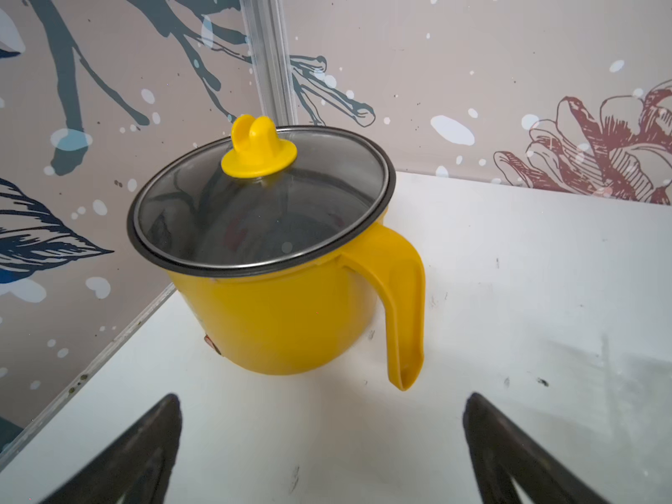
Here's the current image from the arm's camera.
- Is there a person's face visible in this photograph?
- No, there is not.
- delta depth the spot at pixel [362, 404] vs the yellow pot near [281, 315]? Roughly is fine.
- 0.05 m
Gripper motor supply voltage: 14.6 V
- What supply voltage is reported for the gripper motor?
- The reported supply voltage of the gripper motor is 14.6 V.
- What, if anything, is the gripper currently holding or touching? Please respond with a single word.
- Nothing
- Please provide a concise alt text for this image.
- A yellow pot with a transparent lid stands on a white surface in front of floral-patterned panels.
